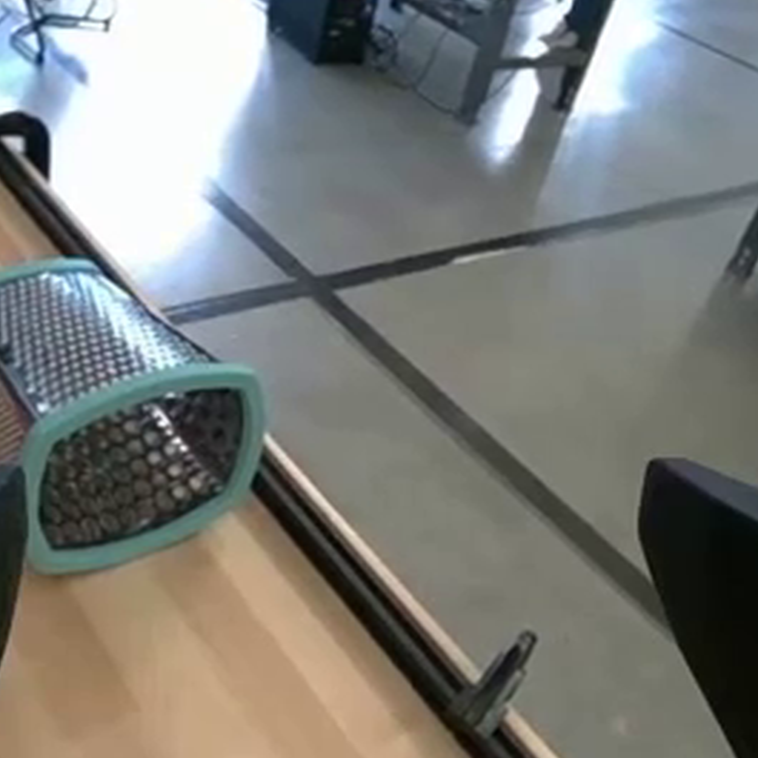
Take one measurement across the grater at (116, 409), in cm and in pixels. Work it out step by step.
Actual size ≈ 20.3 cm
Endpoints: (53, 262), (173, 540)
Size in the image = √((173 − 53)² + (540 − 262)²) = 303 px
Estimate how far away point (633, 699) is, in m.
1.600
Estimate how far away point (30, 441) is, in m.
0.471
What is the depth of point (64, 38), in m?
3.392
